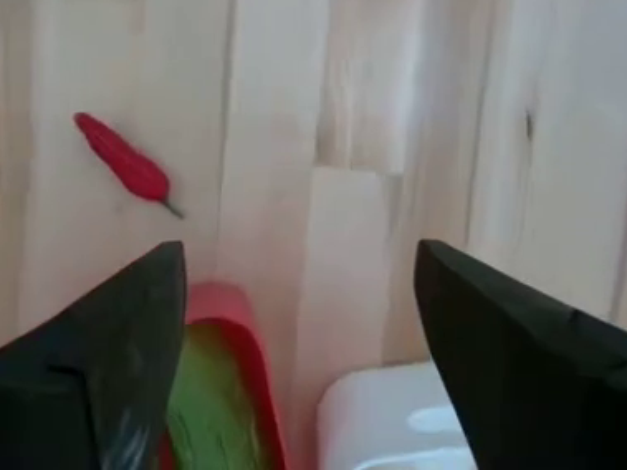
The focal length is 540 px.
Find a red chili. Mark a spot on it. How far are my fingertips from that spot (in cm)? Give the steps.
Where the fingertips would meet: pixel (306, 269), depth ≈ 10.9 cm
Red chili: pixel (123, 159), depth ≈ 25.9 cm
Ahead = object depth - fingertip depth = 25.9 - 10.9 = 15.0 cm
Right of the fingertips ≈ -7.4 cm
Down from the fingertips ≈ -2.7 cm
Distance = √(ahead² + right² + down²) = √(15.0² + (-7.4)² + (-2.7)²) = 16.9 cm
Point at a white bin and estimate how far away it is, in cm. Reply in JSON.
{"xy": [394, 421], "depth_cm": 21.7}
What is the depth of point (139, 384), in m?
0.07
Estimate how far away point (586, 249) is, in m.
0.26
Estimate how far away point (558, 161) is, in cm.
26.0
